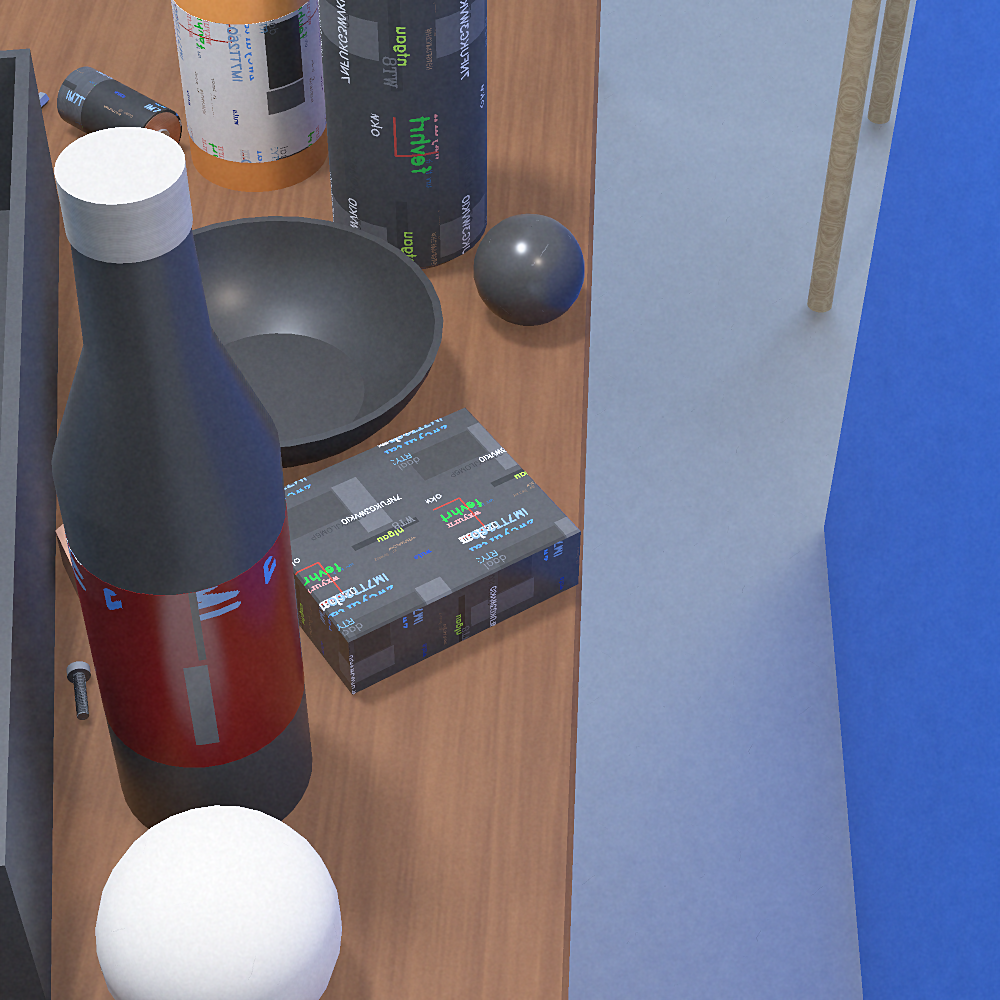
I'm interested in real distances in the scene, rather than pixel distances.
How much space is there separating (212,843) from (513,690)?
0.487 ft

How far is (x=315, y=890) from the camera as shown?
533 millimetres

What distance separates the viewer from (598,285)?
226.1cm

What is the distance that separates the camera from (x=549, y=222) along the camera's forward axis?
0.754 m

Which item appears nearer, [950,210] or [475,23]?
[475,23]

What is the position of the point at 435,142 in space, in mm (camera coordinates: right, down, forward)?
(-24, -134, 750)

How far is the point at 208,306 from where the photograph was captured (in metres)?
0.761

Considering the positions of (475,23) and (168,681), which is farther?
(475,23)

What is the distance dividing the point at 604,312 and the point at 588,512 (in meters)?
0.312

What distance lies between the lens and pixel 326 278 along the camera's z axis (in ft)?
2.507

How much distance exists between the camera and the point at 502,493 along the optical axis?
0.672m

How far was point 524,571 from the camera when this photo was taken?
0.657 meters

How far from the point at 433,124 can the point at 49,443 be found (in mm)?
184

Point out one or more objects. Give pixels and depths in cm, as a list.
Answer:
- battery (111, 105): 83.5 cm
- bottle (173, 504): 50.3 cm

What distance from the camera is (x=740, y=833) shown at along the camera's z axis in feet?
5.707

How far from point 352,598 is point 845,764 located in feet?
3.982

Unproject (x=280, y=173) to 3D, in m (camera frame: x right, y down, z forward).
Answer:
(-0.091, -0.136, 0.830)

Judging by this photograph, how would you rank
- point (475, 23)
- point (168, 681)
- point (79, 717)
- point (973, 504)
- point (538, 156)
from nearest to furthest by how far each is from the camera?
point (168, 681), point (79, 717), point (475, 23), point (538, 156), point (973, 504)
